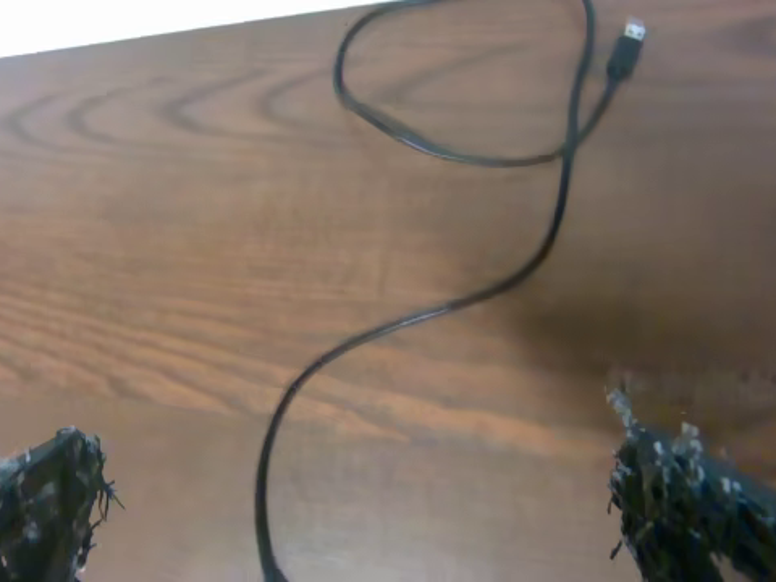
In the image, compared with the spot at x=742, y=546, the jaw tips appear higher.
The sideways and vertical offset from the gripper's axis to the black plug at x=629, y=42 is 185 mm to the right and 76 mm up.
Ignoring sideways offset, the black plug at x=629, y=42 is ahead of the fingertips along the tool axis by 304 mm.
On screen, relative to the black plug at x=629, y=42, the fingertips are lower.
